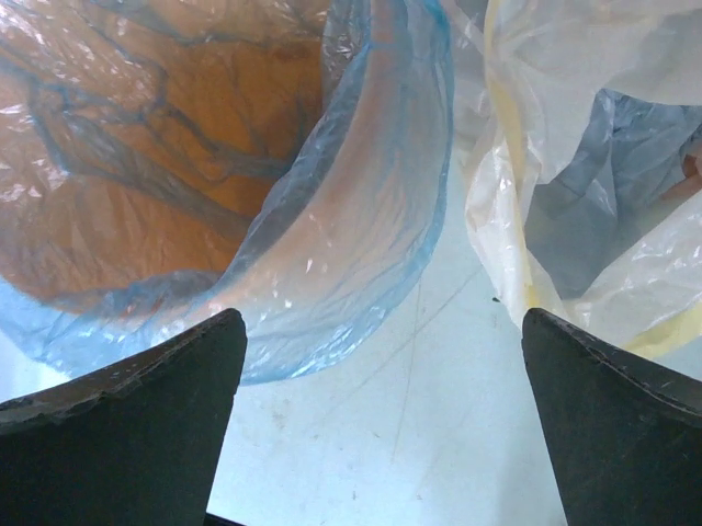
Query: Does the trash bag at (354, 241) lie beyond 400 mm of the camera?
Result: no
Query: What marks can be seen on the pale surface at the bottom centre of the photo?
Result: It has thin scratch lines and a few small dark specks.
Query: Depth estimate for the surface at (179, 477), please. [millimetres]
Result: 107 mm
Query: Does the surface at (332, 340) or the surface at (525, 271) sit farther from the camera?
Result: the surface at (525, 271)
Query: camera to the surface at (247, 134) distance pls
[millimetres]
Result: 417 mm
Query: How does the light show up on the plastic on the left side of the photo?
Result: It makes many small, bright, shiny highlights on the crinkled plastic.
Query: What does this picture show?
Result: Two dark gripper fingers are pointed at a pale surface where a container lined with bluish translucent plastic sits beside a whitish plastic bag with a yellow band.
